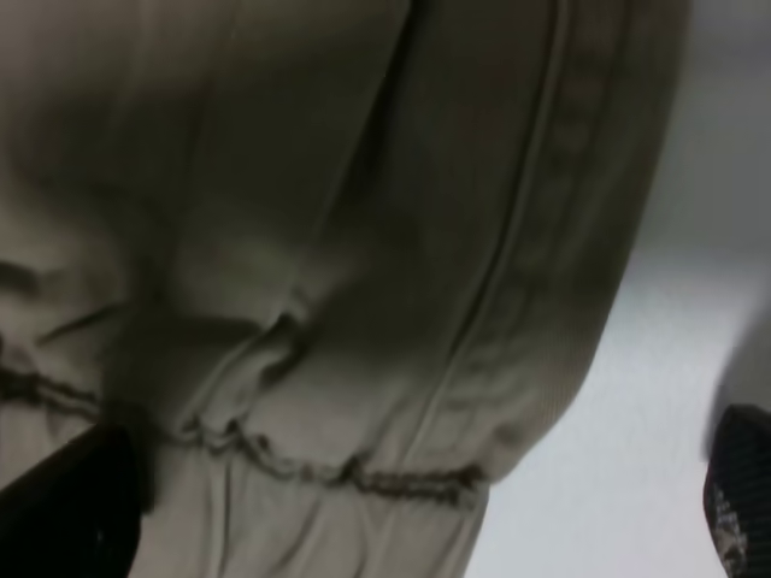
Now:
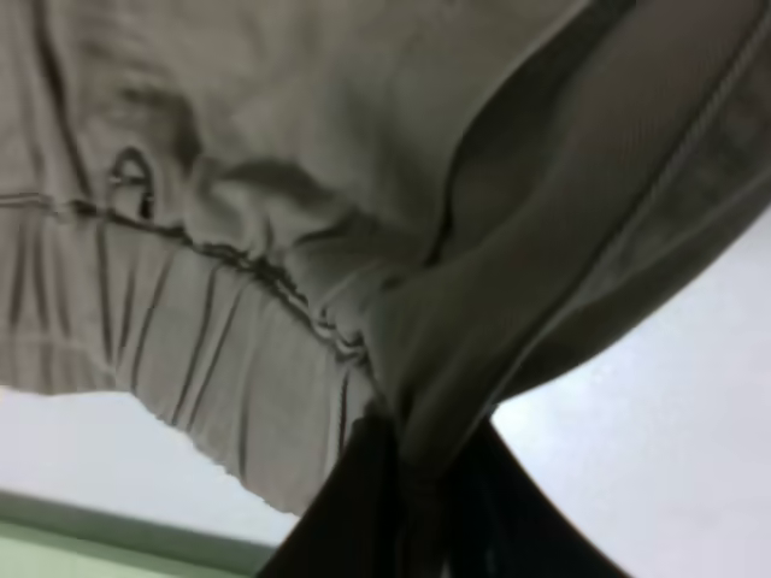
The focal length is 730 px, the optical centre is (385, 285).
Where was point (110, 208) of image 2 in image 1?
out of view
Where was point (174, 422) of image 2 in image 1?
out of view
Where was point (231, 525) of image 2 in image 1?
out of view
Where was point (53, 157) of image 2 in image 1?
out of view
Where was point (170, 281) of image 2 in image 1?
out of view
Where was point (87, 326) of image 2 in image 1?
out of view
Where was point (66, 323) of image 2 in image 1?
out of view
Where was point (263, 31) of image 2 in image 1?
out of view
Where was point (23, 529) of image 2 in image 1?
out of view
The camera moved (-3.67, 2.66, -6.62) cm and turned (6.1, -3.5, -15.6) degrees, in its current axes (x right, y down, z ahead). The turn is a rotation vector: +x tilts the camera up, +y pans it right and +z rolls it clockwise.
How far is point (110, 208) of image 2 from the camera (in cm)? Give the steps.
Same point in image 1: out of view, so can't triangulate
Depth ≈ 22.5 cm
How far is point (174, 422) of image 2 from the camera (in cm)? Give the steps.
Same point in image 1: out of view, so can't triangulate
Depth ≈ 24.3 cm
